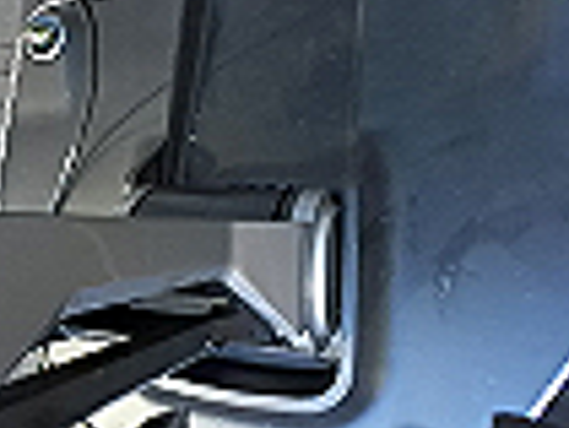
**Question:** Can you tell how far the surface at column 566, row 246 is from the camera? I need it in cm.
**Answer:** Close to 35.5 centimetres.

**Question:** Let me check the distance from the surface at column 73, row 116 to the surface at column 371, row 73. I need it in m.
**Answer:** roughly 0.327 metres

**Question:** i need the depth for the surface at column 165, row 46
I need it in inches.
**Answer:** Its depth is about 19.3 inches.

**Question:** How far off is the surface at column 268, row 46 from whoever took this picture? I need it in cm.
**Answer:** The surface at column 268, row 46 sits about 49.3 centimetres away.

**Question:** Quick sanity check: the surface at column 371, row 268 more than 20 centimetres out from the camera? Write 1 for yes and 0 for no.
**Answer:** 1

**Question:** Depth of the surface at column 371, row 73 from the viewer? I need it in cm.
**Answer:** It's about 41.7 centimetres away.

